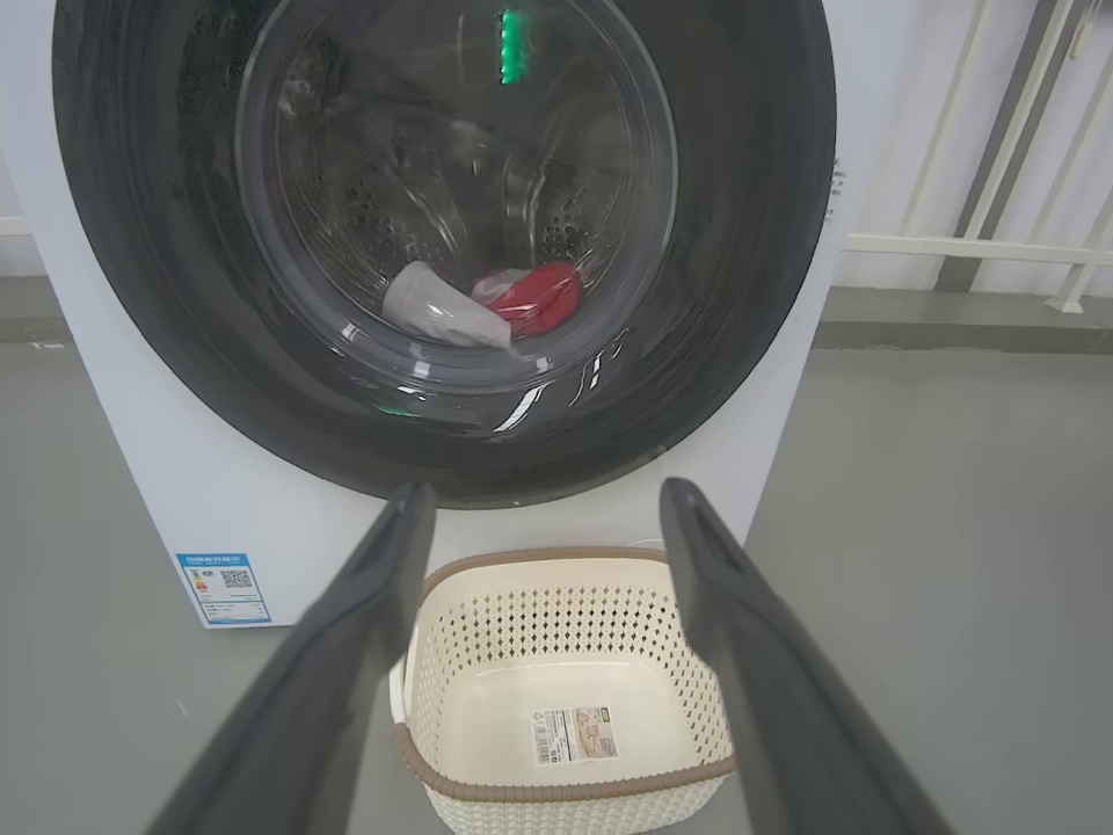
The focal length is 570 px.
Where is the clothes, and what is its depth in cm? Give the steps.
Pixel: (529, 295)
Endpoints: (489, 309), (581, 289)
Apparent size = sqrt((581 - 489)**2 + (309 - 289)**2) = 94 px
Physical size ~ 8.7 cm
Depth = focal length * physical size / apparent size = 570 * 8.7 / 94 = 52.8 cm
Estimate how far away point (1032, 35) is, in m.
1.079
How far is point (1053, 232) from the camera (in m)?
1.233
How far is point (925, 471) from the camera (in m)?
0.907
